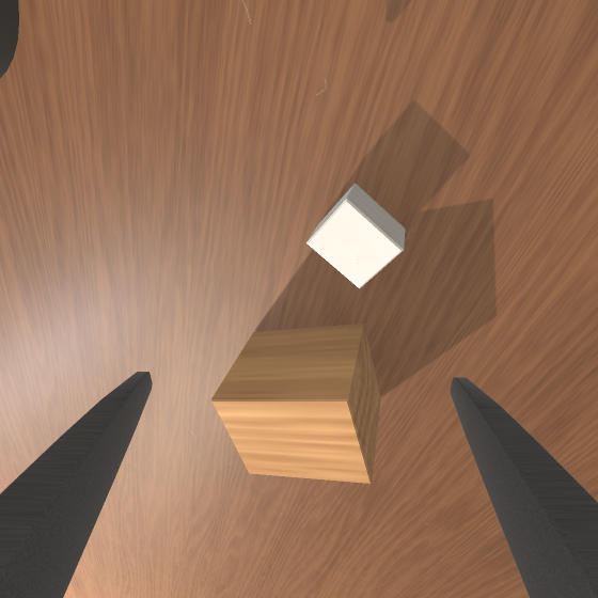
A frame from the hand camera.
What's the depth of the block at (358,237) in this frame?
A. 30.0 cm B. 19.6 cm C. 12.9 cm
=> C
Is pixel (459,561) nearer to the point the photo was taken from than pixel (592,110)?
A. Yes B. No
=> B
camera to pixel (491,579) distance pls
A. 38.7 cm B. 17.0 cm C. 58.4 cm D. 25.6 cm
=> D
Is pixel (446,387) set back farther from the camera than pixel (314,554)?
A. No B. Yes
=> A
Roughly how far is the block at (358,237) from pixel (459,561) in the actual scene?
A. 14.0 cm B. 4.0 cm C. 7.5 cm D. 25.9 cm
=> D
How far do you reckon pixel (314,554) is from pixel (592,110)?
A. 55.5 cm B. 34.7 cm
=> B
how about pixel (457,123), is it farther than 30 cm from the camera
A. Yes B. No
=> B
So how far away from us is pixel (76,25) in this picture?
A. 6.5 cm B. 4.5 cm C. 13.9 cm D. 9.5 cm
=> C
